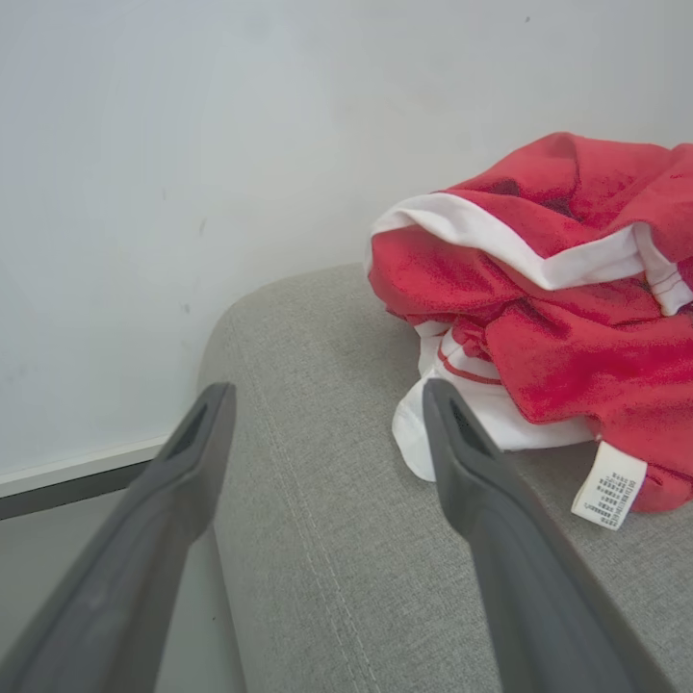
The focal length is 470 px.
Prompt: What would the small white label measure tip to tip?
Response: Roughly 2.7 cm

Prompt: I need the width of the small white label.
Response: Roughly 1.9 cm

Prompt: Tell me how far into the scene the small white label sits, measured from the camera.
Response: Roughly 17.0 cm

